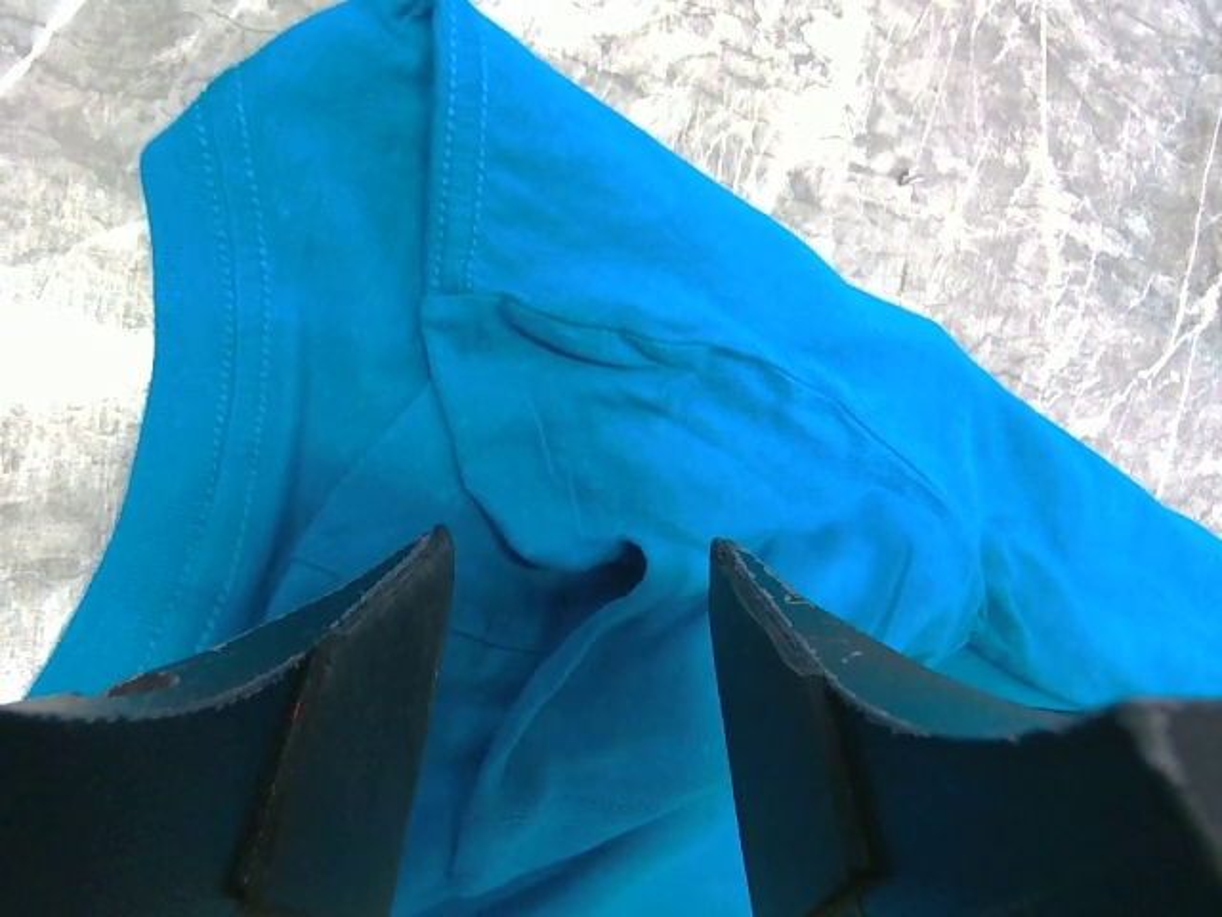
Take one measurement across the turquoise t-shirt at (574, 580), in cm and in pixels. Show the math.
Physical span ≈ 17.2 cm
Endpoints: (412, 818), (804, 246)
Span in pixels = √((804 - 412)² + (818 - 246)²) = 693 px
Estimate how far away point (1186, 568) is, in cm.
34.1
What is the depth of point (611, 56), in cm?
19.9
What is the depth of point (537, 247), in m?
0.175
